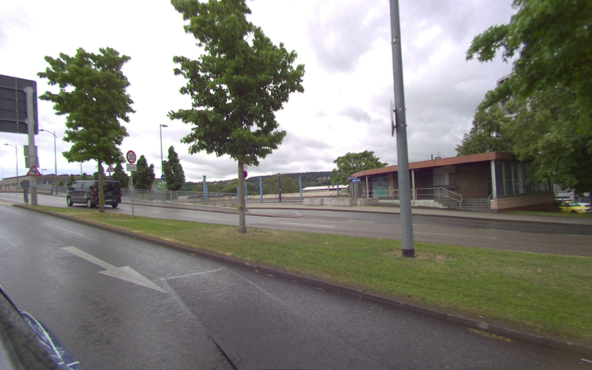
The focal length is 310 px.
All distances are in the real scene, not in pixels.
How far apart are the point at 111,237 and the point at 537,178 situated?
2287cm

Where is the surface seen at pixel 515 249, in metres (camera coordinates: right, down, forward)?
(6.35, 1.80, 8.72)

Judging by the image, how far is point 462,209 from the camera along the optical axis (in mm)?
21468

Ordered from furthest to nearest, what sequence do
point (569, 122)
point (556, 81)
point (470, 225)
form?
point (569, 122)
point (470, 225)
point (556, 81)

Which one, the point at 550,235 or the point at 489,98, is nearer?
the point at 489,98

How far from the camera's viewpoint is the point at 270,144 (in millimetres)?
8958

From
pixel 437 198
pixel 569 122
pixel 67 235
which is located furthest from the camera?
pixel 437 198

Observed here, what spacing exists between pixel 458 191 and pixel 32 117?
104 ft

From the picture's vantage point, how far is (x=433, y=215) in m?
19.4

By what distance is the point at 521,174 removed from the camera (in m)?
21.6

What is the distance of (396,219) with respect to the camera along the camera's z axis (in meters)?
17.6

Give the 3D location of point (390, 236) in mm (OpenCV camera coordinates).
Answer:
(3476, 1807, 10803)

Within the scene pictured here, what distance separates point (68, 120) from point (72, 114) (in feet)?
1.29

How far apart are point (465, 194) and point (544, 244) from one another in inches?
645

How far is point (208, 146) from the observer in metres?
9.08

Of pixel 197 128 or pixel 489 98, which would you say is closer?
pixel 489 98

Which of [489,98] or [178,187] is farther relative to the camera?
[178,187]

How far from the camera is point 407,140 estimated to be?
6.05 metres

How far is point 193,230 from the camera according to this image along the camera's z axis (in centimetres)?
958

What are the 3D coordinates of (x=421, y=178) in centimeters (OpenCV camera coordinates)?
(1318, -50, 3114)

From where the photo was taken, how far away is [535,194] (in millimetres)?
21952

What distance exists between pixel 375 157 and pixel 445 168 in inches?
1550

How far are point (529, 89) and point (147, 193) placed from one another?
1180 inches
